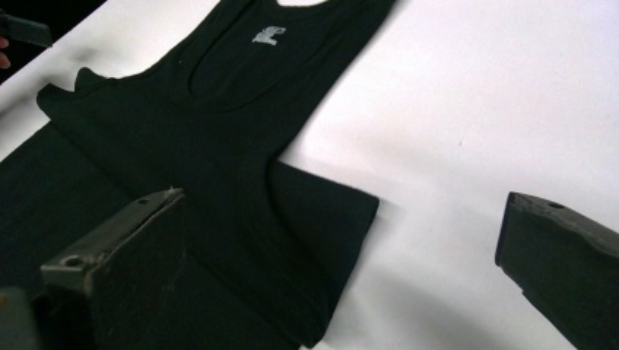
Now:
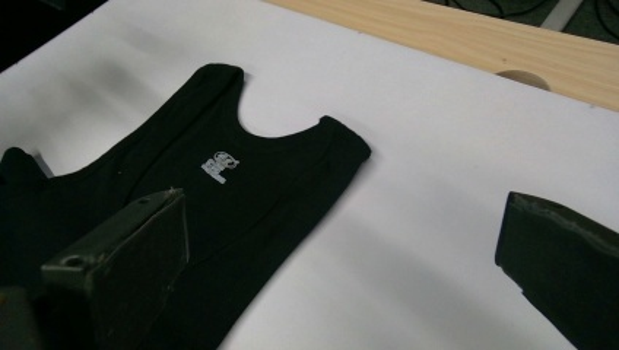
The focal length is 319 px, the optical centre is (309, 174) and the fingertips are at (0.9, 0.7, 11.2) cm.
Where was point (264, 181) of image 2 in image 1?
[311, 33]
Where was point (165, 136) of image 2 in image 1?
[216, 31]
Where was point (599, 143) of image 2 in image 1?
out of view
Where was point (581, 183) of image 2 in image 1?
out of view
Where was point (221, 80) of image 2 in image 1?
out of view
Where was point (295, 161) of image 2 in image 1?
[336, 13]
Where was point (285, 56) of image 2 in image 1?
out of view
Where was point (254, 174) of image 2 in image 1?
[300, 31]
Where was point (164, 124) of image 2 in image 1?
[213, 24]
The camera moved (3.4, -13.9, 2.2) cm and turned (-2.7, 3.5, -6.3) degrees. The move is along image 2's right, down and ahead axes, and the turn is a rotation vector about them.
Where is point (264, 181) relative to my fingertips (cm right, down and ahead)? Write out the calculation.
Match in image 1: (311, 33)
Lens distortion: small
Without the rotation = (311, 33) rotated by (2.7, -3.5, 6.3) degrees = (308, 15)
Disparity in y = 15 - 181 = -166 px
Pixels from centre = 15 - 174 = -159 px
Depth = (focal length * move down - pixels from centre * move ahead) / disparity = (319 * (-13.9) - (-159) * 2.2) / (-166) = (-4434.1 - (-349.8)) / (-166) = -4084.3 / (-166) = 24.6 cm
Right of the camera = (x - centre x) * depth / focal length = (264 - 309) * 24.6 / 319 = -3.5 cm
Down from the camera = (y - centre y) * depth / focal length = (181 - 174) * 24.6 / 319 = 0.5 cm
Offset = (right, down, depth) - fingertips = (-3.5, 0.5, 24.6) - (0.9, 0.7, 11.2) = (-4.4, -0.2, 13.4) cm
If I closed now, would that point be between the fingertips? no
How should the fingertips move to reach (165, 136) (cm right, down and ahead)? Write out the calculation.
Match in image 1: (216, 31)
Lens distortion: small
Without the rotation = (216, 31) rotated by (2.7, -3.5, 6.3) degrees = (210, -1)
Disparity in y = -1 - 136 = -137 px
Pixels from centre = -1 - 174 = -175 px
Depth = (focal length * move down - pixels from centre * move ahead) / disparity = (319 * (-13.9) - (-175) * 2.2) / (-137) = (-4434.1 - (-385)) / (-137) = -4049.1 / (-137) = 29.6 cm
Right of the camera = (x - centre x) * depth / focal length = (165 - 309) * 29.6 / 319 = -13.4 cm
Down from the camera = (y - centre y) * depth / focal length = (136 - 174) * 29.6 / 319 = -3.5 cm
Offset = (right, down, depth) - fingertips = (-13.4, -3.5, 29.6) - (0.9, 0.7, 11.2) = (-14.3, -4.2, 18.4) cm
If I closed now, would that point be between the fingertips? no
